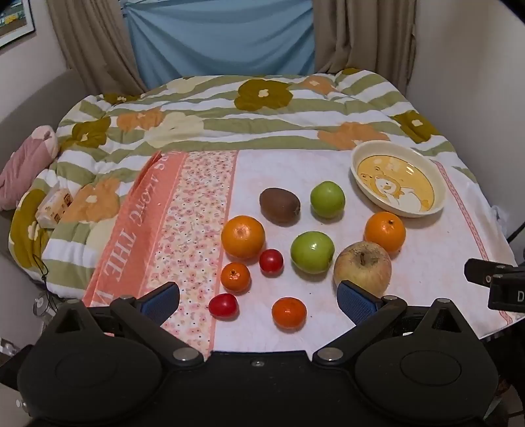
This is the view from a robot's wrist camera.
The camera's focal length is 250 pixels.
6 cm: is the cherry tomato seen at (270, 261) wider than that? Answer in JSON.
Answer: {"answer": false}
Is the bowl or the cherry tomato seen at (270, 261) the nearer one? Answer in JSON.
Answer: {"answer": "cherry tomato"}
